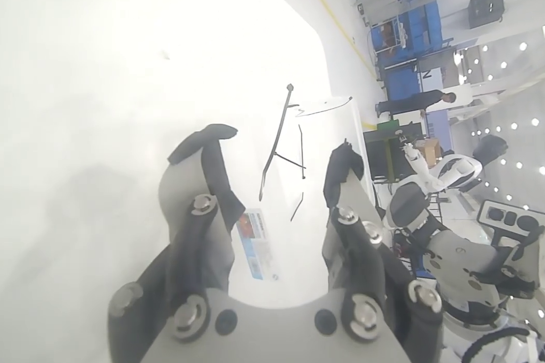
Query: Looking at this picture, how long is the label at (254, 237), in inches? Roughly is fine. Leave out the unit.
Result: 2
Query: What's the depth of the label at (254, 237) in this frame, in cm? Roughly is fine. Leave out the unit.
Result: 18
